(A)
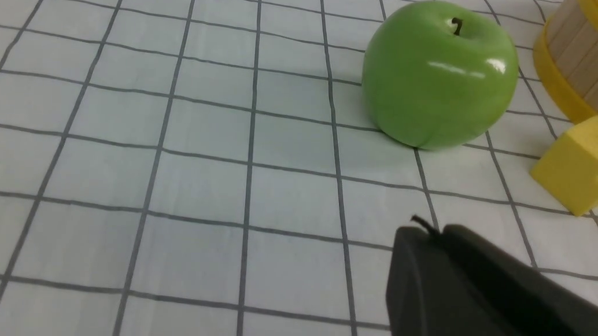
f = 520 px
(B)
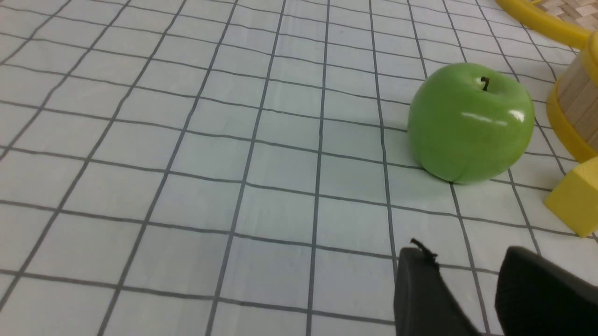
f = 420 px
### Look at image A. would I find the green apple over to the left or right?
right

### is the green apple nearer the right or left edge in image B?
right

